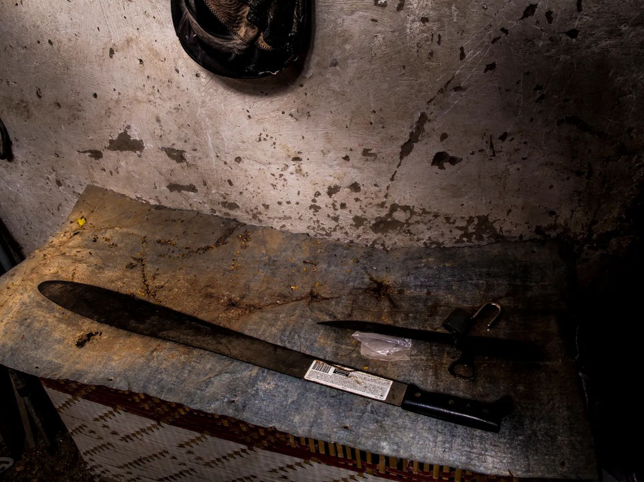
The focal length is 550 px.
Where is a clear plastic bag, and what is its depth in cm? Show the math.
Position in the image: (383, 346)
Endpoints: (352, 335), (410, 352)
Size in pixels = √((410 − 352)² + (352 − 335)²) = 60 px
Actual size ≈ 7.4 cm
Depth = focal length × actual size / size in pixels = 550 × 7.4 / 60 = 67.8 cm
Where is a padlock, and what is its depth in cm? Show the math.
Position in the image: (467, 320)
Endpoints: (443, 326), (500, 311)
Size in pixels = √((500 − 443)² + (326 − 311)²) = 59 px
Actual size ≈ 7.0 cm
Depth = focal length × actual size / size in pixels = 550 × 7.0 / 59 = 65.3 cm
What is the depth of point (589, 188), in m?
0.702
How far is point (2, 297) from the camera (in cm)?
80.7
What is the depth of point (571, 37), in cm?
61.0
